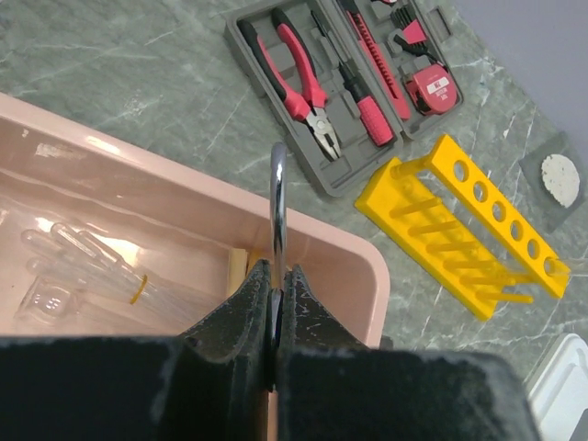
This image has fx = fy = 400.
> Would the point at 522,251 be more than 32 inches from the camera in this shot?
nope
> is the camera less than 5 inches away from the point at 34,291
nope
> depth of the point at 344,277
(Unit: inches) Use a full sentence.
The camera is separated from the point at 344,277 by 10.9 inches.
> farther from camera: the point at 221,335 than the point at 87,47?
nope
> The point at 150,26 — depth? (Unit: inches) Use a full sentence.
In camera coordinates, the point at 150,26 has a depth of 14.1 inches.
> what's the real distance the point at 221,335 to the point at 87,47
(Unit: inches) Use a full sentence.
The distance of the point at 221,335 from the point at 87,47 is about 13.5 inches.
